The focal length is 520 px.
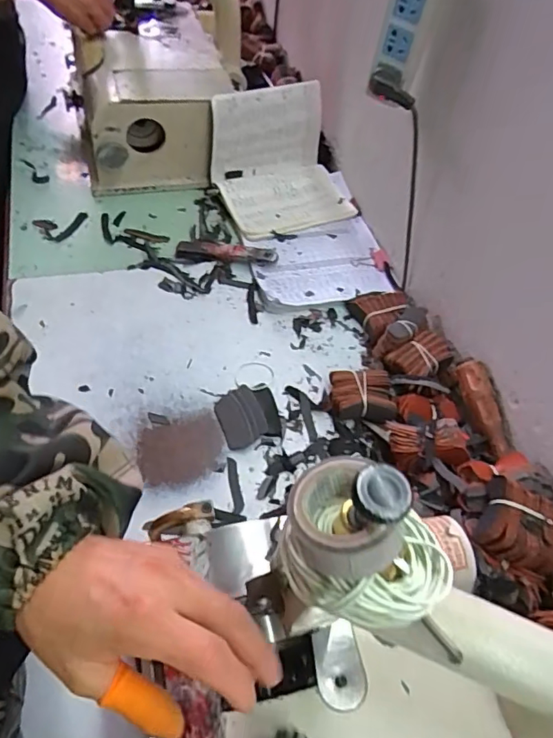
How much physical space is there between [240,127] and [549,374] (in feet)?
1.891

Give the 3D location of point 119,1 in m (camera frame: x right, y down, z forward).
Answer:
(-0.258, -0.606, 0.851)

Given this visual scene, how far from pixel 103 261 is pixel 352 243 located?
0.374 meters

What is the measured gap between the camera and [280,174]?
2.857 ft

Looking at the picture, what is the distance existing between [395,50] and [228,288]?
1.166 ft

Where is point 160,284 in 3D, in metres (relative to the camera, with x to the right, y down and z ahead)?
(-0.163, -0.118, 0.724)

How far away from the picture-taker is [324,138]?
90.8 centimetres

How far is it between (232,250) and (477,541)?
501mm

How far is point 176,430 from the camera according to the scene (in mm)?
604

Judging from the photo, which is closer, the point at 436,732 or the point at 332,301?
the point at 436,732

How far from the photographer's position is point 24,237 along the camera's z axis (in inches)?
29.79

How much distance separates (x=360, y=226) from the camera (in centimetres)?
83.6

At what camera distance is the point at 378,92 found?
615 millimetres

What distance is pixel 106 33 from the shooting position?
0.817 meters

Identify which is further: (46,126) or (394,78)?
(46,126)

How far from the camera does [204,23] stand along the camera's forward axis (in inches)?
35.62

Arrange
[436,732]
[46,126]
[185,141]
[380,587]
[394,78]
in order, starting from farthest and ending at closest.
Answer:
[46,126] → [185,141] → [394,78] → [436,732] → [380,587]

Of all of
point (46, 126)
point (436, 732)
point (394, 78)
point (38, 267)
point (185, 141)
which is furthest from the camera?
point (46, 126)

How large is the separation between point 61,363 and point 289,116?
521 millimetres

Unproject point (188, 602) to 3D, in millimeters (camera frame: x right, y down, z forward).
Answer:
(-45, 120, 267)

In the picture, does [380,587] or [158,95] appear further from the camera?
[158,95]

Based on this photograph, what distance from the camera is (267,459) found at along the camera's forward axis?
23.58 inches

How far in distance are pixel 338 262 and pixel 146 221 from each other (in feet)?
1.001
